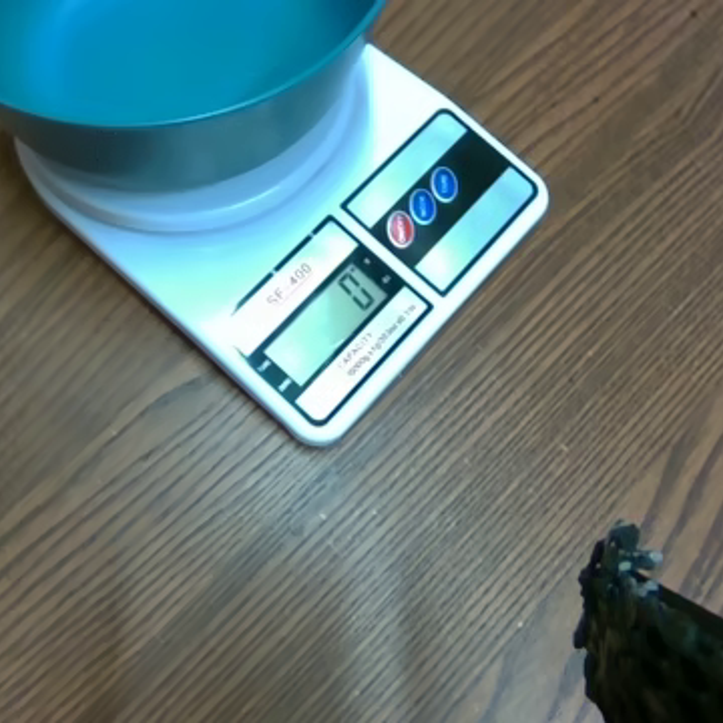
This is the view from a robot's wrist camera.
**what's the side-to-side gap from the fingers to the white scale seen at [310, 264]
Use metres. Digits only. Positive means right.**
0.012

**Along the tool's pointing axis, how far past the tip is the white scale, in metres? Digits only.**
0.178

